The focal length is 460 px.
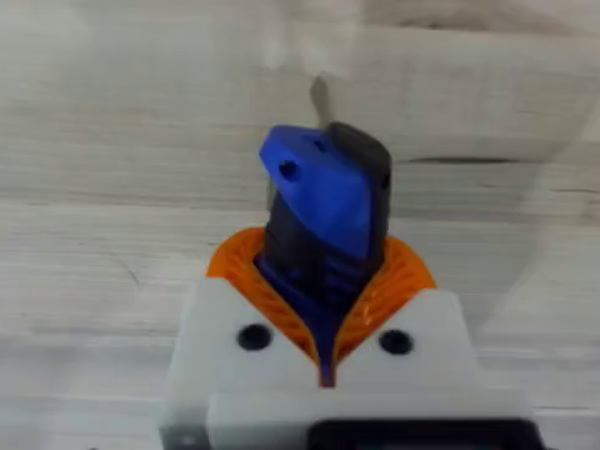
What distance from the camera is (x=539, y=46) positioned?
19.8 cm

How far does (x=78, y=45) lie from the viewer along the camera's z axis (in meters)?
0.20

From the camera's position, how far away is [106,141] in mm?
227

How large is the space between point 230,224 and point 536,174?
0.527 feet

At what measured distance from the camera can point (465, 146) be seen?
22.2 centimetres

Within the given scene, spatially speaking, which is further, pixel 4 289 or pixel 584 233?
pixel 4 289

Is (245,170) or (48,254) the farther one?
(48,254)

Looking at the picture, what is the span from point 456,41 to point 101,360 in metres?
0.27

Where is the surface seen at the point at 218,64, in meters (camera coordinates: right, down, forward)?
(-0.037, -0.073, 0.207)

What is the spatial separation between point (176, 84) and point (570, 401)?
0.32 meters

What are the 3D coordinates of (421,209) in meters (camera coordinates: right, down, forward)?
(0.064, -0.008, 0.240)

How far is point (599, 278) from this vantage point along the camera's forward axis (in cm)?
25.7

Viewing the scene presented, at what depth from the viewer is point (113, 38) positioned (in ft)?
0.67

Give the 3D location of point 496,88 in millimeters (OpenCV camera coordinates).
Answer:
(91, -63, 208)

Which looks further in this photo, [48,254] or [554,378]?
[554,378]

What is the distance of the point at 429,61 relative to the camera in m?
0.20

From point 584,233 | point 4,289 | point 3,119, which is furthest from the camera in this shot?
point 4,289

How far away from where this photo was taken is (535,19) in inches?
7.57

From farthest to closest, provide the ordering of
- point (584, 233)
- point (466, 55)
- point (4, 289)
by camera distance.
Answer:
1. point (4, 289)
2. point (584, 233)
3. point (466, 55)

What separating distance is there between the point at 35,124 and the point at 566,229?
27.7 cm

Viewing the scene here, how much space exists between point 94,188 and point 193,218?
52 mm

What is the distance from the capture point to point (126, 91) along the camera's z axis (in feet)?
0.70
